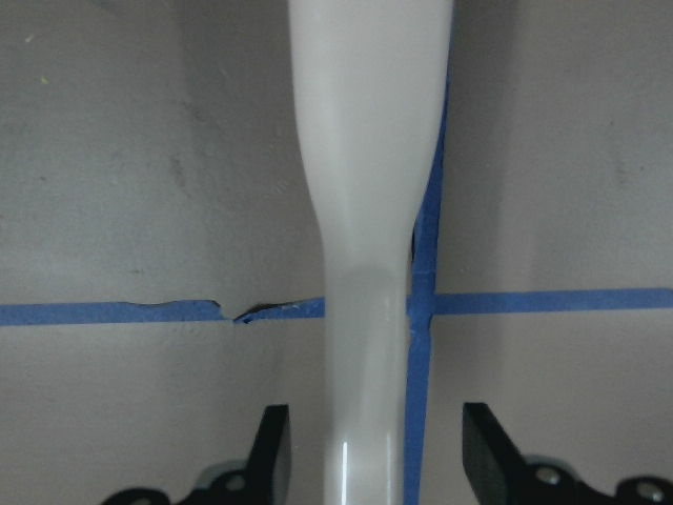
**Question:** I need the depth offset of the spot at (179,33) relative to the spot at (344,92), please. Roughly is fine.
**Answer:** Measured from the camera, the spot at (179,33) sits behind the spot at (344,92) by 4 cm.

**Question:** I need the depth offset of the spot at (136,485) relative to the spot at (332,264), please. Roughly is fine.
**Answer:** Measured from the camera, the spot at (136,485) sits behind the spot at (332,264) by 11 cm.

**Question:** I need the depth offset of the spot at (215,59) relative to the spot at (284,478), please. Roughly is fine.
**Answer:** Measured from the camera, the spot at (215,59) sits behind the spot at (284,478) by 2 cm.

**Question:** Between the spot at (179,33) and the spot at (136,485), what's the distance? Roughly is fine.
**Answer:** The 3D distance between the spot at (179,33) and the spot at (136,485) comes to 21 cm.

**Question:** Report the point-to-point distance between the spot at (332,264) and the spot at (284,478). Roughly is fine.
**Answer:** A straight line from the spot at (332,264) to the spot at (284,478) would be 6 cm long.

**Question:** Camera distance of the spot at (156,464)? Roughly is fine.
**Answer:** The camera is separated from the spot at (156,464) by 24 cm.

